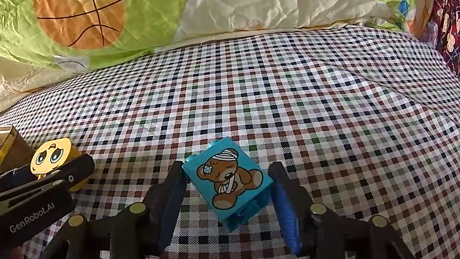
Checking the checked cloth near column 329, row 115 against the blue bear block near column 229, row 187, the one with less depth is the blue bear block.
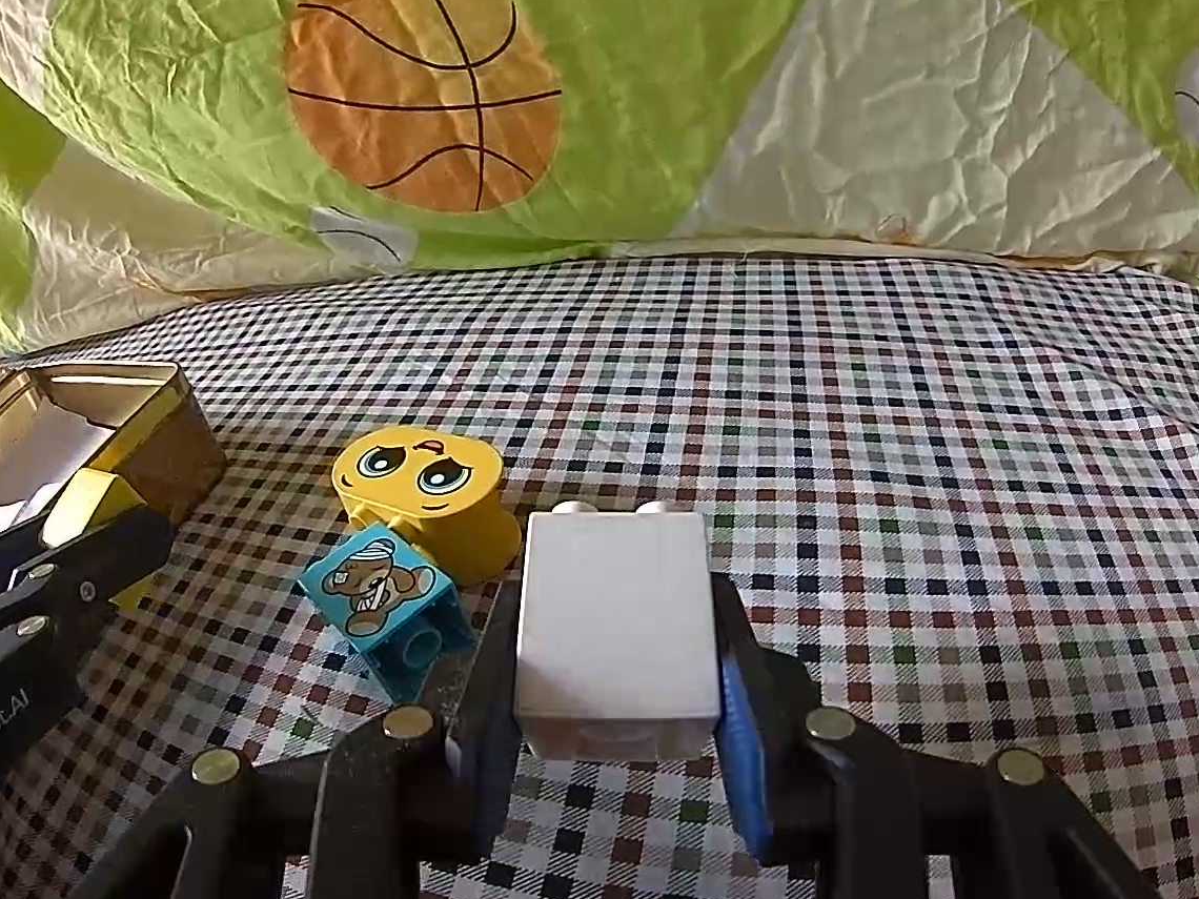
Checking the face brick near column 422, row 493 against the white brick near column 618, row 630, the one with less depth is the white brick.
